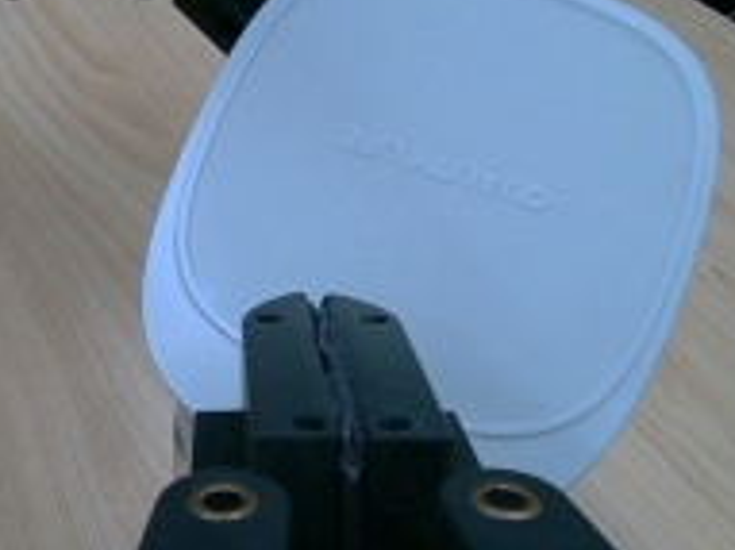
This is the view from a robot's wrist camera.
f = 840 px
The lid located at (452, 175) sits 13 centimeters from the camera.
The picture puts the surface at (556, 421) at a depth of 12 centimeters.
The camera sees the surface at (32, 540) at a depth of 21 centimeters.
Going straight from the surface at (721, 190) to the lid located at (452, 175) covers 30 centimeters.
